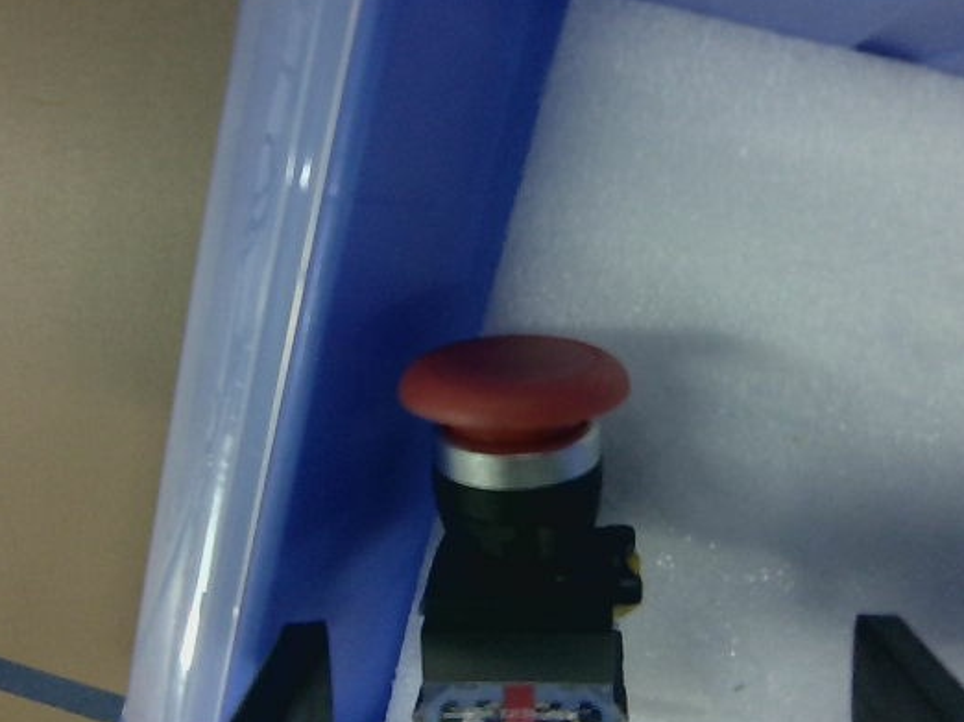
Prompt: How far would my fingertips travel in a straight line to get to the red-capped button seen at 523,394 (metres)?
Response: 0.056

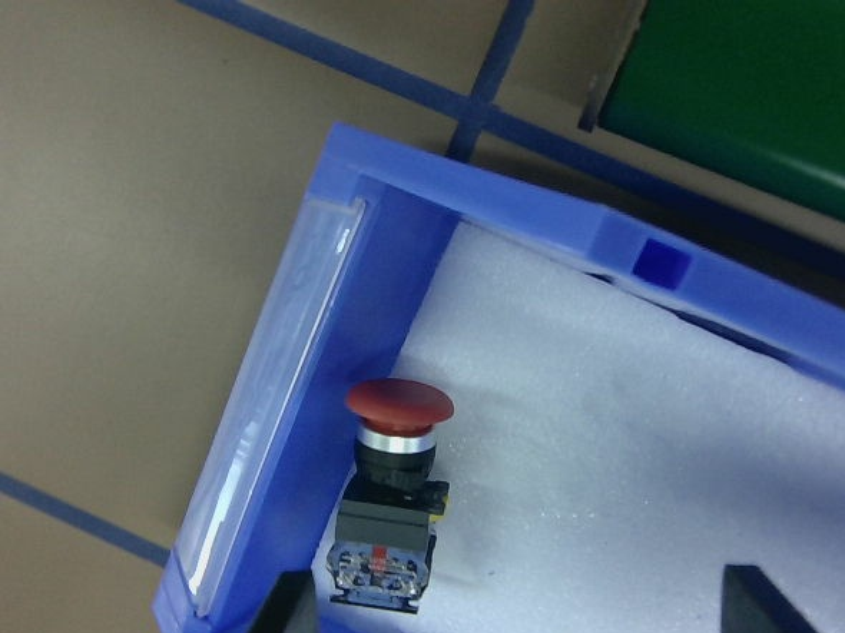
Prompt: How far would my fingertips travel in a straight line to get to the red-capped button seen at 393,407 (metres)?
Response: 0.085

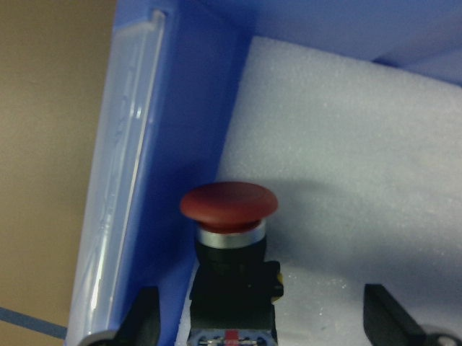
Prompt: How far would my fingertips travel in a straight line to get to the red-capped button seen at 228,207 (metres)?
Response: 0.060

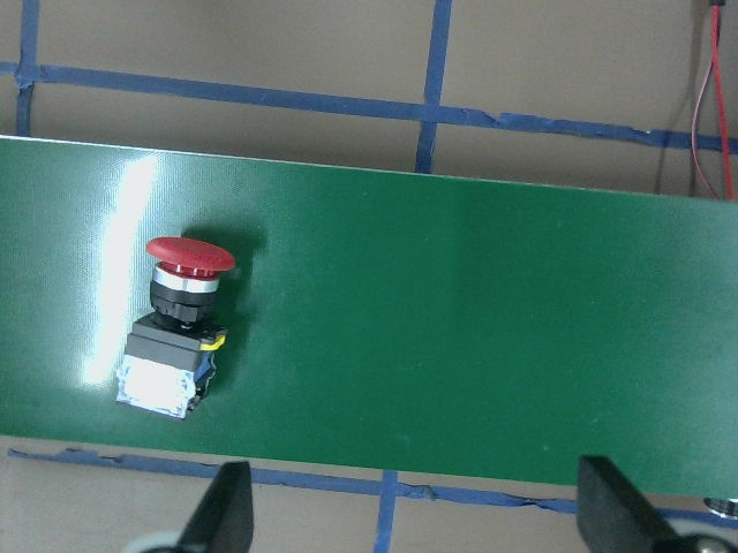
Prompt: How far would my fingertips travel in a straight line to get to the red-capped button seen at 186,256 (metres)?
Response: 0.137

